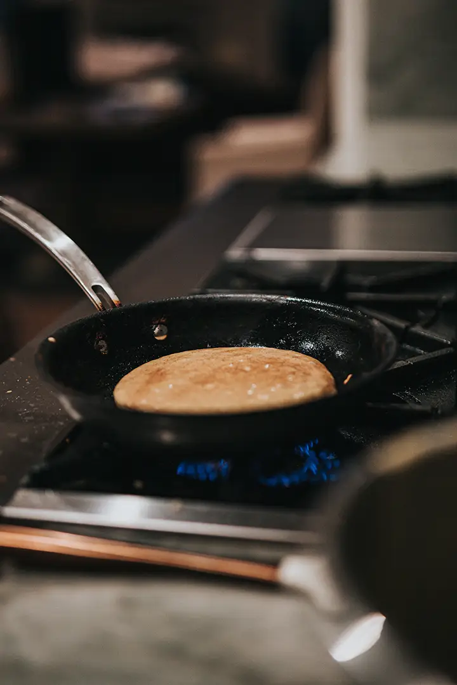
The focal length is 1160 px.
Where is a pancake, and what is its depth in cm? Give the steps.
Pixel: (225, 382)
Endpoints: (115, 388), (331, 376)
Size in the image = √((331 − 115)² + (388 − 376)²) = 216 px
Real size ≈ 15.4 cm
Depth = focal length × real size ÷ size in the image = 1160 × 15.4 ÷ 216 = 82.7 cm
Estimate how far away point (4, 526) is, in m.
0.714
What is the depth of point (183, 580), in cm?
68.0
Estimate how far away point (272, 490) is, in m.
0.729
